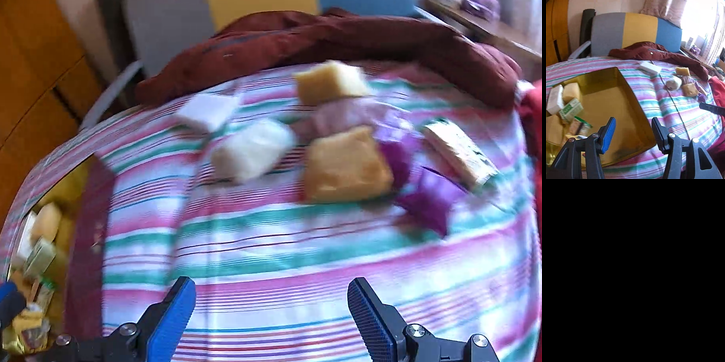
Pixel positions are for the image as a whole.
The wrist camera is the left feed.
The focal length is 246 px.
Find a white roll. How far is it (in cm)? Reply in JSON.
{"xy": [249, 155], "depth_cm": 21.7}
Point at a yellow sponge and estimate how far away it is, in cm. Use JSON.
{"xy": [345, 169], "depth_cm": 19.6}
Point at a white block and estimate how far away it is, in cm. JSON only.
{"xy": [208, 111], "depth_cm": 30.0}
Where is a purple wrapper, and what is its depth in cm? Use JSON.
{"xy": [427, 197], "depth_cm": 17.3}
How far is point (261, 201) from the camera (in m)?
0.233
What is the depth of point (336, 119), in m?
0.228
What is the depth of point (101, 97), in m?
0.659
